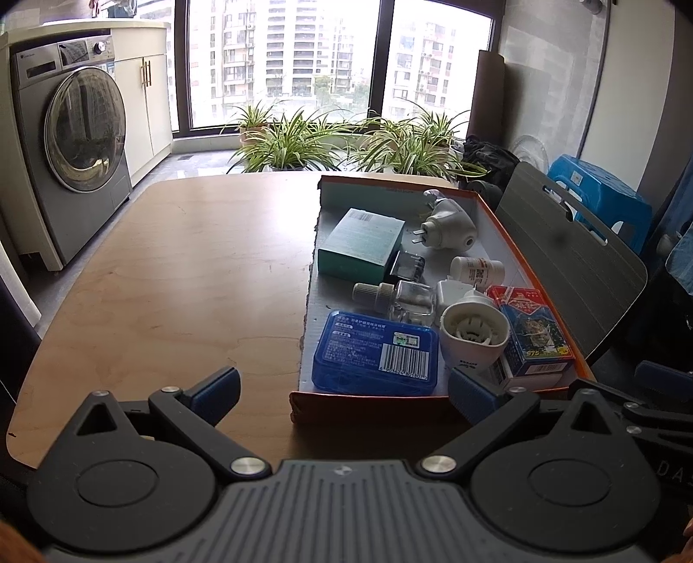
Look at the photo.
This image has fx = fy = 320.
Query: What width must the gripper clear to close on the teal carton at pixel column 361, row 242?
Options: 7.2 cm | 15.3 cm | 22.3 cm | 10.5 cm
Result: 7.2 cm
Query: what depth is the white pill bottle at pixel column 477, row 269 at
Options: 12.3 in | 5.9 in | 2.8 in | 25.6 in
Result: 12.3 in
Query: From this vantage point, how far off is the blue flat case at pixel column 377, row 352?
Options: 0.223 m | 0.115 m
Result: 0.223 m
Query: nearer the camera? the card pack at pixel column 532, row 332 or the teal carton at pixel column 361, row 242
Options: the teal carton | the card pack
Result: the card pack
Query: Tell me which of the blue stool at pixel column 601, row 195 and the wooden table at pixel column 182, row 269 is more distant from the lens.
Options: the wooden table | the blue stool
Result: the blue stool
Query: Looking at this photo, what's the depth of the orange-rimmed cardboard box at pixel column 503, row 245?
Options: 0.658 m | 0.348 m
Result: 0.348 m
